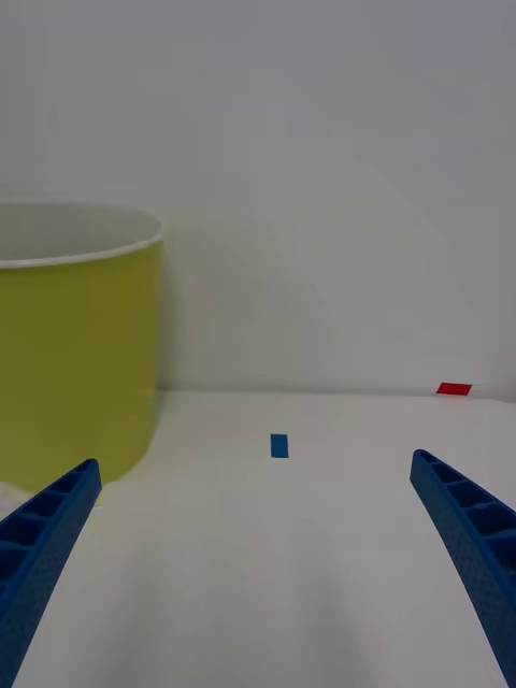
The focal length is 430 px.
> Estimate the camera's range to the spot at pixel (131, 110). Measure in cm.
around 39.7 cm
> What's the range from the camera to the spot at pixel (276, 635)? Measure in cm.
around 29.3 cm
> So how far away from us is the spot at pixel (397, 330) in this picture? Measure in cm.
around 52.6 cm
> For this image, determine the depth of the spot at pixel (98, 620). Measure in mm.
around 294 mm
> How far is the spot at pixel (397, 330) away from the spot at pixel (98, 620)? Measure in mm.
around 427 mm
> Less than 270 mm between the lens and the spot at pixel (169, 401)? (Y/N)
N
